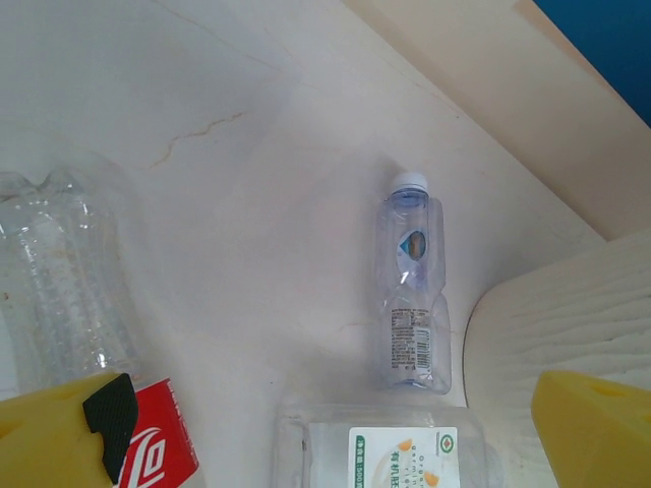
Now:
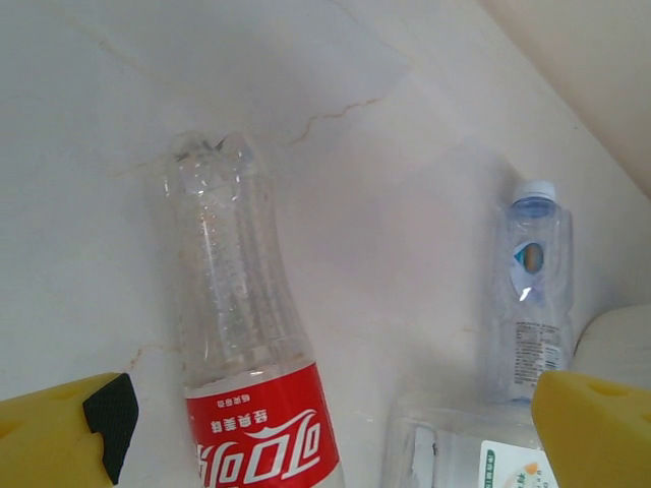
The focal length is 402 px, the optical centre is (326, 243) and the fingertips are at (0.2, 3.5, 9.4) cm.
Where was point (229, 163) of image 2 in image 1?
[56, 198]
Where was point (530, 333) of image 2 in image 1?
[402, 319]
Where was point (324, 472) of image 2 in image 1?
[172, 485]
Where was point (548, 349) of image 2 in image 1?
[419, 331]
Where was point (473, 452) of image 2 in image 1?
[342, 441]
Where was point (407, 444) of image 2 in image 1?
[289, 443]
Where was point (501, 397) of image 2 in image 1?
[383, 383]
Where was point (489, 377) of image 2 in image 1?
[376, 365]
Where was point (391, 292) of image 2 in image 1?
[271, 297]
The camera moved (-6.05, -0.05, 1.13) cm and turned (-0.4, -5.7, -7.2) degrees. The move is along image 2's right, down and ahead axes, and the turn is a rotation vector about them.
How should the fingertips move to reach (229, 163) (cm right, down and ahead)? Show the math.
Match in image 1: (56, 198)
Lens distortion: small
Corrected for the turn = (56, 198) rotated by (0.4, 5.7, 7.2) degrees = (118, 169)
Disparity in x = 118 - 229 = -111 px
Pixels from centre = 118 - 326 = -208 px
Depth = (focal length · move right - pixels from centre · move ahead) / disparity = (402 · (-6.05) - (-208) · 1.13) / (-111) = (-2432.1 - (-235.04)) / (-111) = -2197.06 / (-111) = 19.8 cm
Right of the camera = (x - centre x) · depth / focal length = (229 - 326) · 19.8 / 402 = -4.8 cm
Down from the camera = (y - centre y) · depth / focal length = (163 - 243) · 19.8 / 402 = -3.9 cm
From the fingertips = (right, down, depth) - fingertips = (-4.8, -3.9, 19.8) - (0.2, 3.5, 9.4) = (-5.0, -7.4, 10.4) cm
Would closing now pinch that exact spot? no
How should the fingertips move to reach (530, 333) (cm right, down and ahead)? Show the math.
Match in image 1: (402, 319)
Lens distortion: small
Corrected for the turn = (402, 319) rotated by (0.4, 5.7, 7.2) degrees = (434, 329)
Disparity in x = 434 - 530 = -96 px
Pixels from centre = 434 - 326 = 108 px
Depth = (focal length · move right - pixels from centre · move ahead) / disparity = (402 · (-6.05) - 108 · 1.13) / (-96) = (-2432.1 - 122.04) / (-96) = -2554.14 / (-96) = 26.6 cm
Right of the camera ≈ 13.7 cm
Down from the camera ≈ 6.1 cm
From the fingertips = (right, down, depth) - fingertips = (13.7, 6.1, 26.6) - (0.2, 3.5, 9.4) = (13.5, 2.6, 17.2) cm
Would closing now pinch that exact spot? no
